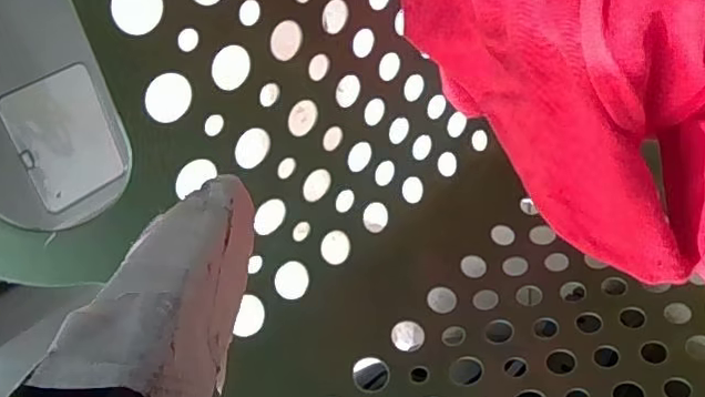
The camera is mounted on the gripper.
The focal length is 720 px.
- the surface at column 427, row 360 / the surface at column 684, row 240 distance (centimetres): 16
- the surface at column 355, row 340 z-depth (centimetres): 37
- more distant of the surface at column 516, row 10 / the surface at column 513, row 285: surface at column 513, row 285
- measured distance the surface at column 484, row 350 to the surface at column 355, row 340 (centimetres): 7
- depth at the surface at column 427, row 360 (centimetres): 37
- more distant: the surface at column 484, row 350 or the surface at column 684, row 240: surface at column 484, row 350
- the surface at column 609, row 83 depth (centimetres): 21
